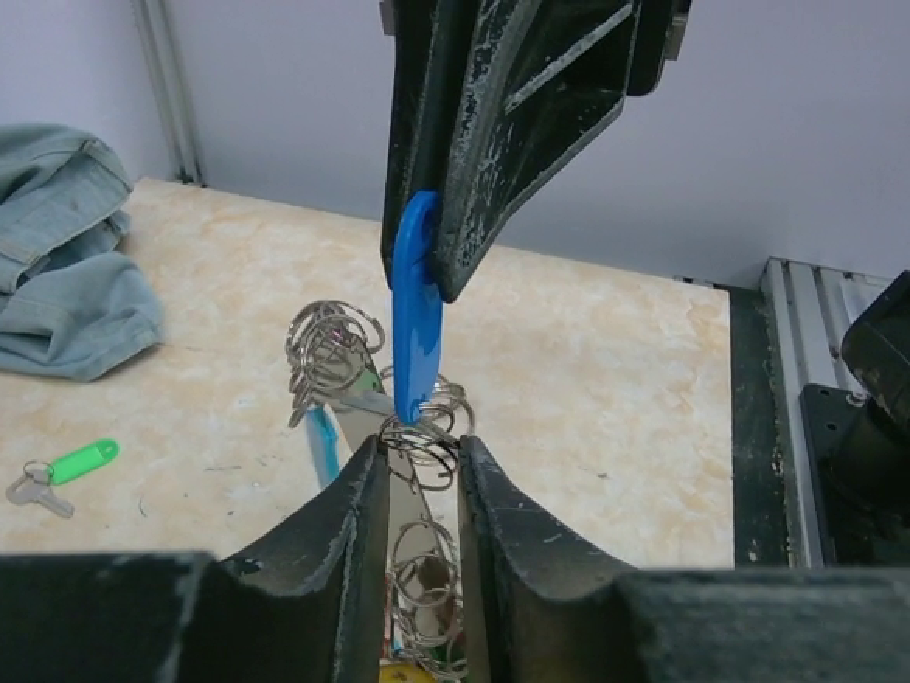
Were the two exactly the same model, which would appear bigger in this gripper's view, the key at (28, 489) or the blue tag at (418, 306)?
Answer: the blue tag
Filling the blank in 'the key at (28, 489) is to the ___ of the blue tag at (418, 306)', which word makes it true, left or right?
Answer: left
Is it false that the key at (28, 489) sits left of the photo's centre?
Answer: no
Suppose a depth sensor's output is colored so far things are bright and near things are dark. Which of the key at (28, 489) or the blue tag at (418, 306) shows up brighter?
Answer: the key
